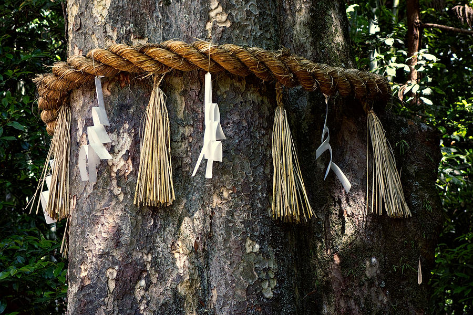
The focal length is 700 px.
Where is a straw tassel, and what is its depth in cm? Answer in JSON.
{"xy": [286, 171], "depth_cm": 258.3}
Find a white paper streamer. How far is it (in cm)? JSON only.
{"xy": [211, 131], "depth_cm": 242.6}
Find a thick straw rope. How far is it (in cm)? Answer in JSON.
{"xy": [203, 61], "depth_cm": 245.5}
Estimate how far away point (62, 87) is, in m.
2.666
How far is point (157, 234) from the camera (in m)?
2.469
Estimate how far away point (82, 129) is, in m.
2.639
